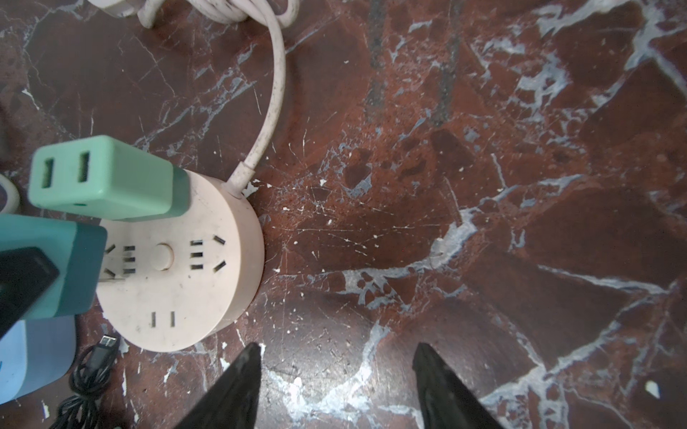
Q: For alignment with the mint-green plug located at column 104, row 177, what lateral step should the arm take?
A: 90 mm left
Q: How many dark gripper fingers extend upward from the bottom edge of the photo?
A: Two
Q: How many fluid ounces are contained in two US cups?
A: Two US cups contain 16 US fluid ounces.
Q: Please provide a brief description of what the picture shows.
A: A round white power strip with a mint-green adapter on it rests on a reddish-brown marbled surface, beside other blue and teal objects and a coiled black cable.
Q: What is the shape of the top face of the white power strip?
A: Circular
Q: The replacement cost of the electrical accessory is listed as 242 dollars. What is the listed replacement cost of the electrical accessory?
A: 242 dollars
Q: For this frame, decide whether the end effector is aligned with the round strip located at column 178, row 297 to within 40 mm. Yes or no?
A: no
